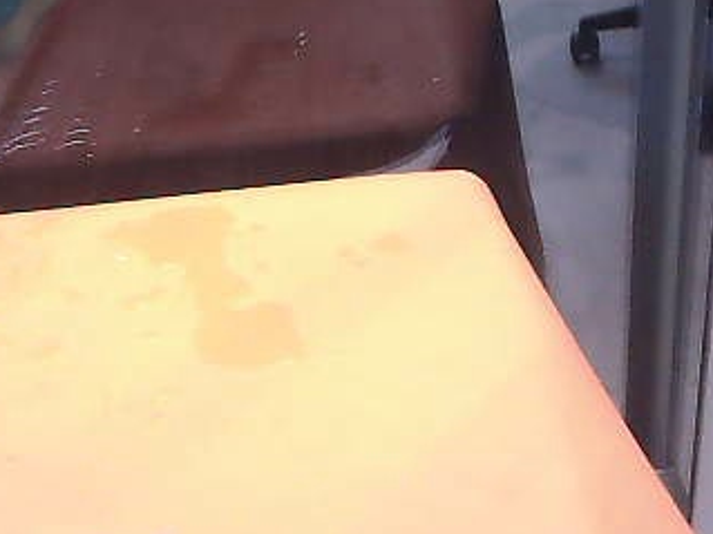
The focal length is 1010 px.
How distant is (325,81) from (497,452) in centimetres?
30.3

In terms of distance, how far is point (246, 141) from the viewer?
0.548 m

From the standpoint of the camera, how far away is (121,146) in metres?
0.560

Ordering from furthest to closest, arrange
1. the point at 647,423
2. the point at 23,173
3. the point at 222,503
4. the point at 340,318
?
the point at 647,423 > the point at 23,173 > the point at 340,318 > the point at 222,503

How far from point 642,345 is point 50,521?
0.441 m

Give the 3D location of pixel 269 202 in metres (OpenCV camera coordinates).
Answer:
(-0.042, -0.031, 0.494)

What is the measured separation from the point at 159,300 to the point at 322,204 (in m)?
0.096

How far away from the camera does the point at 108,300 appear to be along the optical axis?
0.441 m

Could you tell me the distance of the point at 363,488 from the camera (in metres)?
0.348

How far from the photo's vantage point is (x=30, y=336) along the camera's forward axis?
42.6cm

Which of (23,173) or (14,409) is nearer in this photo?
(14,409)

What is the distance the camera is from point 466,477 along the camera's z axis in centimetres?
34.8

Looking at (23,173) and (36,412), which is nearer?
(36,412)

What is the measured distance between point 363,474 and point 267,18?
16.31 inches

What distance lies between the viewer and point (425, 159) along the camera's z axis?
0.542m

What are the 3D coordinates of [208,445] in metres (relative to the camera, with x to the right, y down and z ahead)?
(-0.053, 0.064, 0.368)

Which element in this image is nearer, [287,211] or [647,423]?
[287,211]

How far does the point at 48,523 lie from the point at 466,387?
0.504 feet

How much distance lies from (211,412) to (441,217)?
0.148 m

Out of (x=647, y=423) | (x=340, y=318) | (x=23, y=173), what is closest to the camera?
(x=340, y=318)

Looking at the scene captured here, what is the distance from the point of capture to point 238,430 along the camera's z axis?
1.223 ft

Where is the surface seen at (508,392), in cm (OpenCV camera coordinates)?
(5.3, 4.4, 37.8)

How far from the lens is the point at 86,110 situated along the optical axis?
0.599 metres
